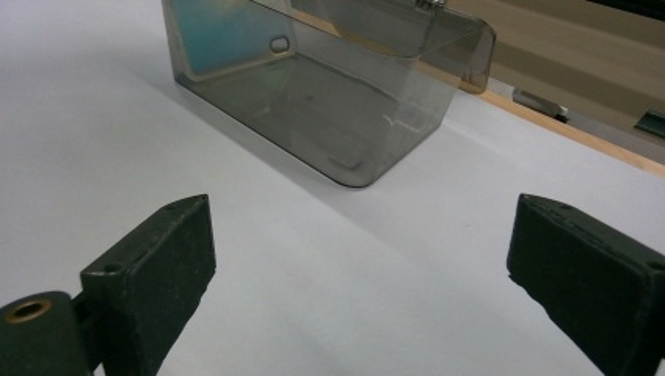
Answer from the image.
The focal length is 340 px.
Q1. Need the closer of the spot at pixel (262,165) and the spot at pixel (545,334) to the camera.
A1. the spot at pixel (545,334)

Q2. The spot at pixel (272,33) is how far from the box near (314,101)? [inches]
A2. Straight line: 2.0 in.

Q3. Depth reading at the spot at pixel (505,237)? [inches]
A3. Depth: 9.3 in.

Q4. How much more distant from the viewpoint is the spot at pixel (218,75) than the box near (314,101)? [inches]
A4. The spot at pixel (218,75) is farther by 2.0 in.

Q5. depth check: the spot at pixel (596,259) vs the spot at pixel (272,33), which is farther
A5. The spot at pixel (272,33), by depth.

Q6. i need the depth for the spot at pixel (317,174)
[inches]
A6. Around 9.9 in.

